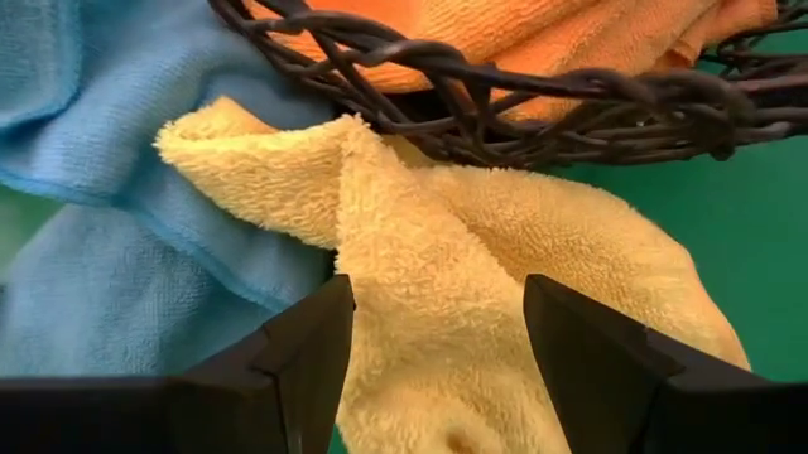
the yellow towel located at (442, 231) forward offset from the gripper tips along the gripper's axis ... 2.1 cm
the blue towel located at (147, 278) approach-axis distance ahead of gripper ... 3.6 cm
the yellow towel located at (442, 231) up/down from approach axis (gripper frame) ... up 1.1 cm
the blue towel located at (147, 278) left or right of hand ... left
